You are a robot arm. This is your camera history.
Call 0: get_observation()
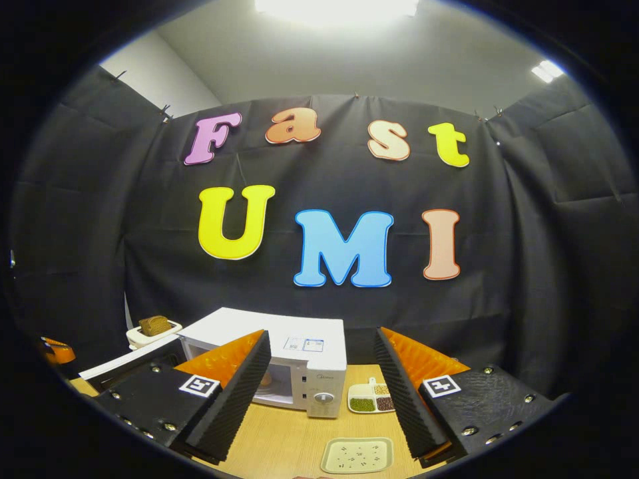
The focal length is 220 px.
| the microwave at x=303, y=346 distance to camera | 16.9 inches. |
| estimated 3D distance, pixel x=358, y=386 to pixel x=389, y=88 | 95.7 inches. |
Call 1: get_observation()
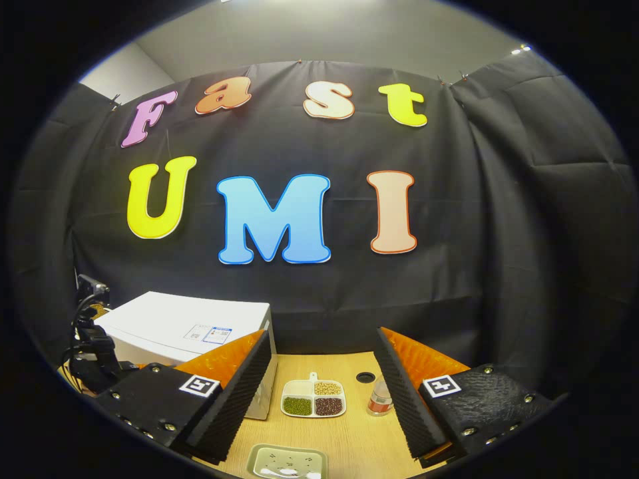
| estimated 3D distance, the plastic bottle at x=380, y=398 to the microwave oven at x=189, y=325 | 16.8 inches. |
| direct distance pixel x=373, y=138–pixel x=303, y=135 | 9.4 inches. |
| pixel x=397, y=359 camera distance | 3.7 inches. |
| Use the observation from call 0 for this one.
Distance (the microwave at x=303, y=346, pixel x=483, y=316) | 29.6 inches. |
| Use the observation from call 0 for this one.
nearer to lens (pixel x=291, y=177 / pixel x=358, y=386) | Pixel x=358, y=386. |
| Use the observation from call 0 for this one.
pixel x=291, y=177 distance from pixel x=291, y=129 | 10.8 inches. |
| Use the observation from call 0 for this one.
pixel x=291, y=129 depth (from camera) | 31.0 inches. |
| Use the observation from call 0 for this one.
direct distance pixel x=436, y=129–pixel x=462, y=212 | 19.0 inches. |
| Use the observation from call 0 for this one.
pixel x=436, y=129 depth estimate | 30.6 inches. |
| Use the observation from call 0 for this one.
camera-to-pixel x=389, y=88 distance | 57.2 inches. |
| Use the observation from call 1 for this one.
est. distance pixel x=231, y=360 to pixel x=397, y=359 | 3.7 inches. |
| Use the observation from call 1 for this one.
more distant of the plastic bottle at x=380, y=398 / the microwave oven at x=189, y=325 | The microwave oven. |
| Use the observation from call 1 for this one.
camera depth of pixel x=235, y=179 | 23.4 inches. |
